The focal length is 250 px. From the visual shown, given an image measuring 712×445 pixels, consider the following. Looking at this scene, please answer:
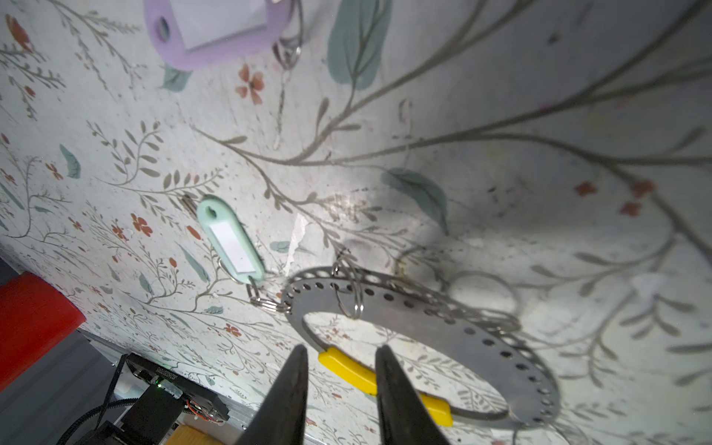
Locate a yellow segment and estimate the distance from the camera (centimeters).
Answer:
(347, 369), 14.8 centimeters

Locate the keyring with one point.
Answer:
[358, 295]

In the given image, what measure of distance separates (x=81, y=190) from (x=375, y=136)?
0.20 meters

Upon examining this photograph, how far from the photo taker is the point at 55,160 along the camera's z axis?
0.15 meters

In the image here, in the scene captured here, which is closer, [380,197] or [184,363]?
[380,197]

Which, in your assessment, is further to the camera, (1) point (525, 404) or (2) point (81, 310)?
(2) point (81, 310)

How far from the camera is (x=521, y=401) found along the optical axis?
112 millimetres

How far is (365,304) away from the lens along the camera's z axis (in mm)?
115

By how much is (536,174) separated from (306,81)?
0.07 metres

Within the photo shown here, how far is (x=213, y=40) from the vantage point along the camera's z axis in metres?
0.07

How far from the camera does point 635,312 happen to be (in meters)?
0.07

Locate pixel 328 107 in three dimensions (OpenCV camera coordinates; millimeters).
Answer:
(-4, -30, 74)

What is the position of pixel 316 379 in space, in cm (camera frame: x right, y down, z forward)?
(-2.0, 11.4, 18.6)

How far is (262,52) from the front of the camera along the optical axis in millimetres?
72

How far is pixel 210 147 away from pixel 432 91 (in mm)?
84

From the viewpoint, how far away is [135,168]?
127mm

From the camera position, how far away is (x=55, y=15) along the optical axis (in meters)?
0.09

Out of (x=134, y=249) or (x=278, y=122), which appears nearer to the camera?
(x=278, y=122)

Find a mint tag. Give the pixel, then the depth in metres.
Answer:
(231, 240), 0.123 metres

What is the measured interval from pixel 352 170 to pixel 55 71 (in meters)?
0.14
